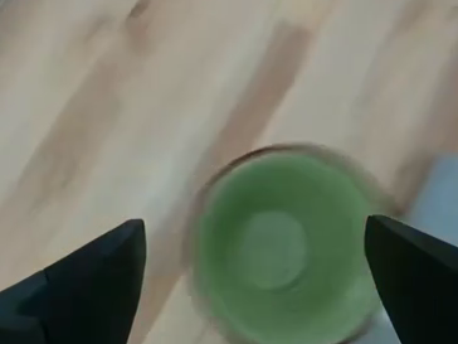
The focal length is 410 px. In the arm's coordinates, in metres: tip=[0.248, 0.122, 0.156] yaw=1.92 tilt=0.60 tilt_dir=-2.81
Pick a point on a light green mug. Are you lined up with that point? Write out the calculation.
Light green mug: pixel (278, 247)
Where the gripper would land, going straight down: (239, 246)
Offset right in the picture ≈ 0.016 m
Offset up in the picture ≈ 0.000 m
Picture right, in the arm's axes = (cos(yaw), sin(yaw)) = (cos(1.92), sin(1.92)) = (-0.342, 0.940)
Picture up, in the arm's axes = (-sin(yaw), cos(yaw)) = (-0.940, -0.342)
Move = offset right × picture right + offset up × picture up = 0.016 × (-0.342, 0.940) + 0.000 × (-0.940, -0.342) = (-0.005, 0.015) m
New position = tip + move = (0.248, 0.122) + (-0.005, 0.015) = (0.243, 0.137) m
Distance to move = √((-0.005)² + 0.015²) = 0.016 m
Lined up (within 0.02 m)? 0.016 < 0.02, so yes
